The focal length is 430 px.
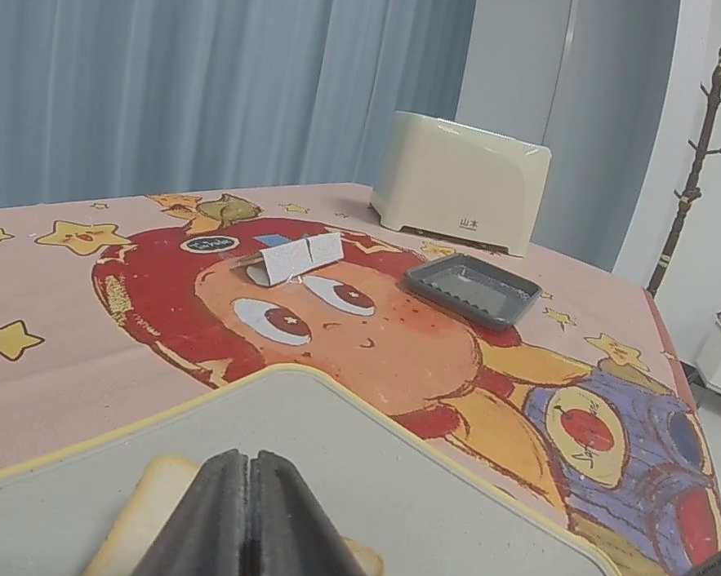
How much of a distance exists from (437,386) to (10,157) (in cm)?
89.4

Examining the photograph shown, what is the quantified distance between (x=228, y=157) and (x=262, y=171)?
16.5 centimetres

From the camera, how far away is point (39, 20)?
572 mm

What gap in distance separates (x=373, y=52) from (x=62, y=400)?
1.787 meters

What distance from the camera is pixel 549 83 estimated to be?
7.637ft

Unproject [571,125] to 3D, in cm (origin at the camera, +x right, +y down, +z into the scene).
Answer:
(125.8, -88.7, 233.3)

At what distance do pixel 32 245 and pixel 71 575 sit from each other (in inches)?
10.81

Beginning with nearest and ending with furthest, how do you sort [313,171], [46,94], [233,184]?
[46,94] → [233,184] → [313,171]

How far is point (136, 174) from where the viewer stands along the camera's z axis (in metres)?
0.948

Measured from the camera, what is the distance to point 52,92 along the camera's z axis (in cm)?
66.2

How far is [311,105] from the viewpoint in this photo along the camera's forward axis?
140.9 cm

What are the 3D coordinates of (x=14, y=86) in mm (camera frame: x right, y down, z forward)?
(-658, -398, 587)

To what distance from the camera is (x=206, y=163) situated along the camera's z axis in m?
1.147

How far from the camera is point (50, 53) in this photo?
620 mm

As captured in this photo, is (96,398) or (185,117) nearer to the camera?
(96,398)

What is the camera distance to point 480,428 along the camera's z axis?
0.781 feet

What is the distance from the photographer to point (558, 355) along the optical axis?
35.6 centimetres

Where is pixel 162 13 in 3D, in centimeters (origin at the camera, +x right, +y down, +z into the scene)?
(-43.8, -65.9, 80.6)

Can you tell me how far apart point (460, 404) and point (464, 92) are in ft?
8.810

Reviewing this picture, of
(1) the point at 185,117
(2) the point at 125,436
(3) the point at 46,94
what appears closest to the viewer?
(2) the point at 125,436

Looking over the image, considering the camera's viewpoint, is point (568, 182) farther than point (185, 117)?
Yes

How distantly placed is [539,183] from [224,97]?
2.923 feet

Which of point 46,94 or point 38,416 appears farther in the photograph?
point 46,94
